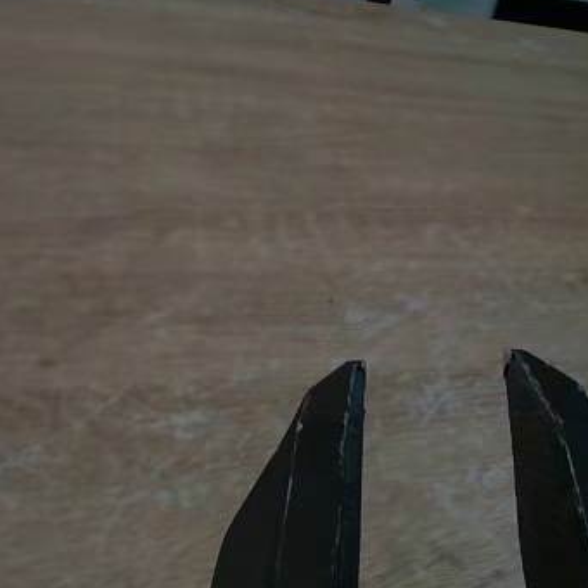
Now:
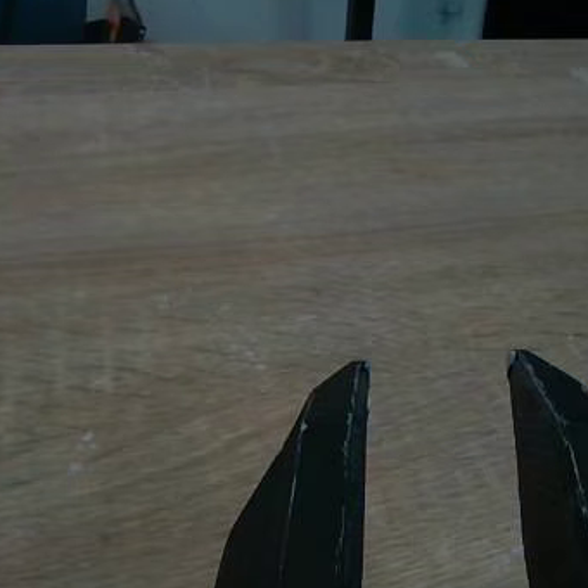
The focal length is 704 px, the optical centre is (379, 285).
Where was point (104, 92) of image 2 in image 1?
[203, 6]
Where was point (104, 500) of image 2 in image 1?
[229, 142]
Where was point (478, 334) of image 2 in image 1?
[418, 129]
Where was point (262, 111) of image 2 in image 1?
[304, 29]
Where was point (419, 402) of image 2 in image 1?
[382, 142]
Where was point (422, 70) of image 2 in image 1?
[413, 25]
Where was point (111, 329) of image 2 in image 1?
[223, 97]
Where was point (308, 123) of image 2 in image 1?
[333, 39]
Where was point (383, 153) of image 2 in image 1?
[379, 58]
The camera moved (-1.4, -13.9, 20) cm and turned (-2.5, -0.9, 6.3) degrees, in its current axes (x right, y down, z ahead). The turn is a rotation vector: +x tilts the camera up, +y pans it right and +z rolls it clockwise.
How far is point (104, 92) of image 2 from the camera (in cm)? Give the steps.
In image 1: (203, 6)
Lens distortion: small
Corrected for the turn = (203, 6) rotated by (2.5, 0.9, -6.3) degrees = (180, -8)
Disparity in y = -8 - 92 = -100 px
Pixels from centre = -8 - 285 = -293 px
Depth = (focal length * move down - pixels from centre * move ahead) / disparity = (704 * (-13.9) - (-293) * 20) / (-100) = (-9785.6 - (-5860)) / (-100) = -3925.6 / (-100) = 39.3 cm
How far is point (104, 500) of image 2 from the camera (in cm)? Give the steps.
In image 1: (229, 142)
Lens distortion: small
Corrected for the turn = (229, 142) rotated by (2.5, 0.9, -6.3) degrees = (223, 127)
Disparity in y = 127 - 500 = -373 px
Pixels from centre = 127 - 285 = -158 px
Depth = (focal length * move down - pixels from centre * move ahead) / disparity = (704 * (-13.9) - (-158) * 20) / (-373) = (-9785.6 - (-3160)) / (-373) = -6625.6 / (-373) = 17.8 cm
